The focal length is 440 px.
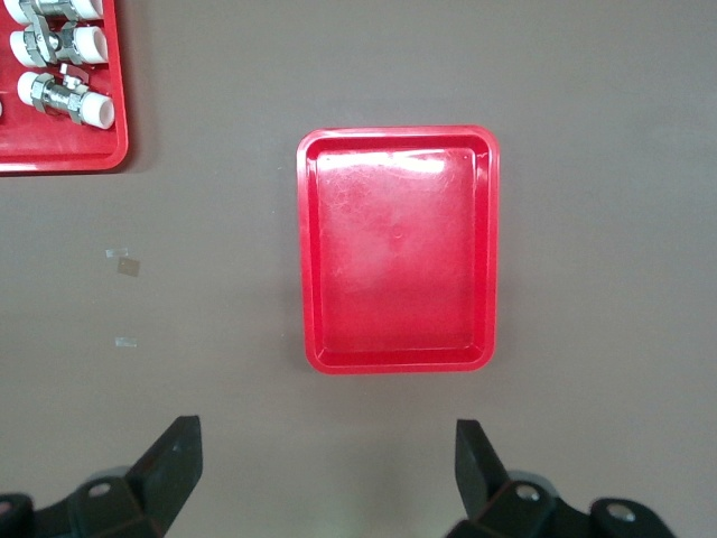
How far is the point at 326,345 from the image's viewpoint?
627 millimetres

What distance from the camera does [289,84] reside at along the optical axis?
1.889 feet

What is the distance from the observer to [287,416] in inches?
25.63

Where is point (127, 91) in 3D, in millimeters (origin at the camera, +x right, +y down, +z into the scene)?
(-314, -241, 577)

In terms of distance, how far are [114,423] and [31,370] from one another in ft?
0.47

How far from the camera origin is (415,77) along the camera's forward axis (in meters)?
0.57

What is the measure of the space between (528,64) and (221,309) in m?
0.54

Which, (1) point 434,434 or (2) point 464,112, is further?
(1) point 434,434

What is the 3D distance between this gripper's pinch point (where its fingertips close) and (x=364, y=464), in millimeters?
552

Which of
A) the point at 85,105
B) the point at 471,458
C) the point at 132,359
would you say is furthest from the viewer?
the point at 132,359

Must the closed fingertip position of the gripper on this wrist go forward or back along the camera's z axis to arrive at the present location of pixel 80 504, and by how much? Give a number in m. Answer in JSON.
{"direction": "back", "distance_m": 0.063}

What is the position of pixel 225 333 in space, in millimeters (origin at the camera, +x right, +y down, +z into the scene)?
(-198, 91, 631)

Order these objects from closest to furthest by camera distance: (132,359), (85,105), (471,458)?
(471,458) < (85,105) < (132,359)

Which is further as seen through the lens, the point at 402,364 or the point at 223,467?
the point at 223,467

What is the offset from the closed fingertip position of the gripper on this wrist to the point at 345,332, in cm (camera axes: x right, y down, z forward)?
(-1.2, 2.9, 46.2)

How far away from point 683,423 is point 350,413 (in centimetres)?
50.5

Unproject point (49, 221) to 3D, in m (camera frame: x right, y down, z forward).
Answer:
(-0.439, -0.070, 0.606)

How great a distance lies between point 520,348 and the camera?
0.63 m

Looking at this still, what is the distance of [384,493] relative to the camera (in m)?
0.67

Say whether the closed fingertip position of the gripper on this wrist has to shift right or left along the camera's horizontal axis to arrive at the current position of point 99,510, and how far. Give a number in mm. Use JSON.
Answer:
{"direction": "left", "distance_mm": 49}

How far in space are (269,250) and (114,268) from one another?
0.738ft

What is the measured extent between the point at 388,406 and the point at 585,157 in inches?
17.70

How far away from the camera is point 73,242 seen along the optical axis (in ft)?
2.00

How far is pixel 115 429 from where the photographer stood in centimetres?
65.6

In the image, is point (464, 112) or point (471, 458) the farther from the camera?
point (464, 112)

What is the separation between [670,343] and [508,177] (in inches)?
13.64

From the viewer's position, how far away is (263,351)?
2.084 ft
